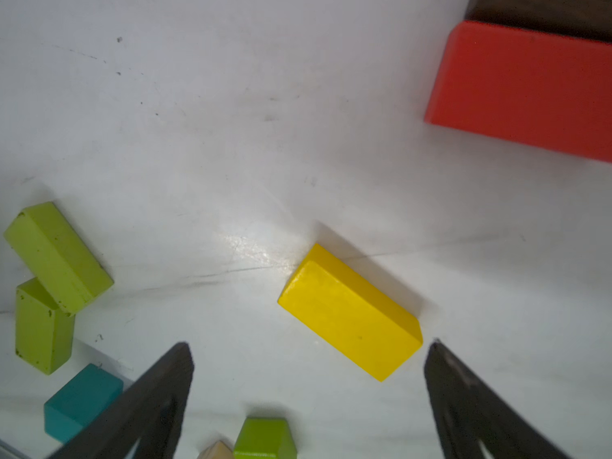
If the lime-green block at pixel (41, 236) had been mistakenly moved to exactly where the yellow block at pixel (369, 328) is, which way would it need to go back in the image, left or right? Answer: left
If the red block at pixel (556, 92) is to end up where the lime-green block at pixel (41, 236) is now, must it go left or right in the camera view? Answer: left
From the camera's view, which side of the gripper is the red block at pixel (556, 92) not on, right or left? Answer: left
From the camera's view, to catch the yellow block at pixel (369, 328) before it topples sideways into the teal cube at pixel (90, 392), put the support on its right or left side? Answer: left
